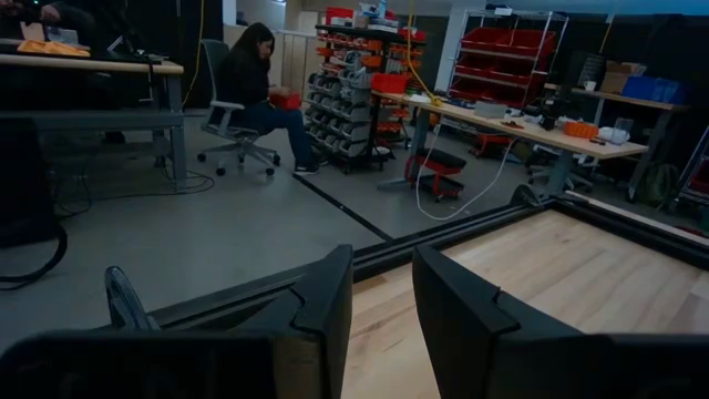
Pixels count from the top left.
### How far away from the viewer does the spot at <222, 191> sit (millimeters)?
2726 mm or so.

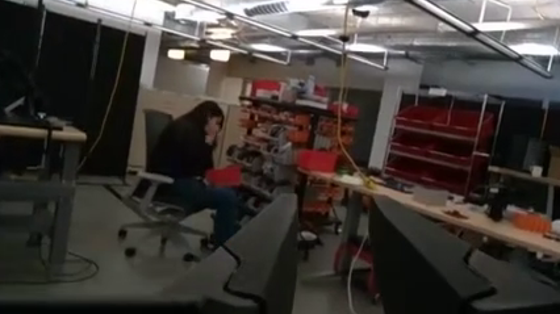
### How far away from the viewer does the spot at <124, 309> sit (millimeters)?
37 mm or so.

